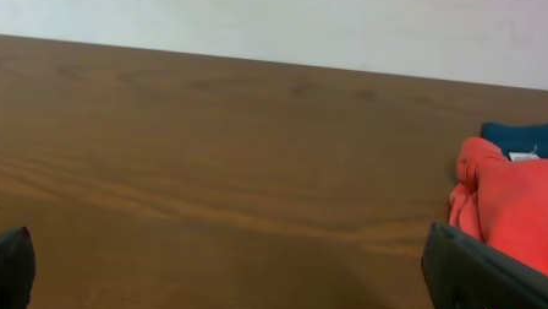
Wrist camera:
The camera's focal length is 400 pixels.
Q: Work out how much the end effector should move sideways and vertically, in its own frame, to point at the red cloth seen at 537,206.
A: right 219 millimeters, then down 104 millimeters
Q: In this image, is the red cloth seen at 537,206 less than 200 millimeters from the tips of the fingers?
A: no
